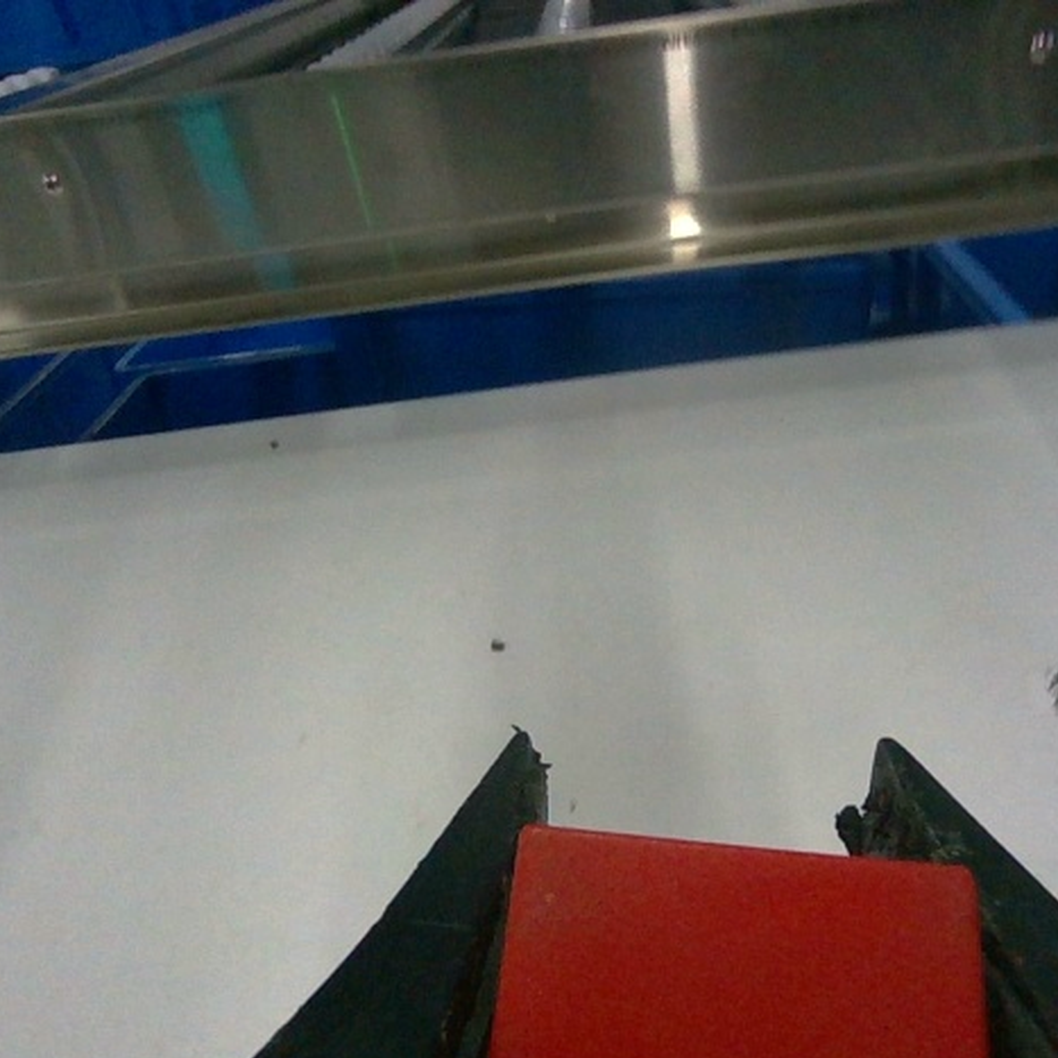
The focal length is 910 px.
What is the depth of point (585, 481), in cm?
45.5
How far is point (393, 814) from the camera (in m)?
0.333
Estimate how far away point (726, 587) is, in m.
0.395
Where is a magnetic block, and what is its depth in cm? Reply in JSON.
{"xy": [676, 963], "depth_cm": 6.3}
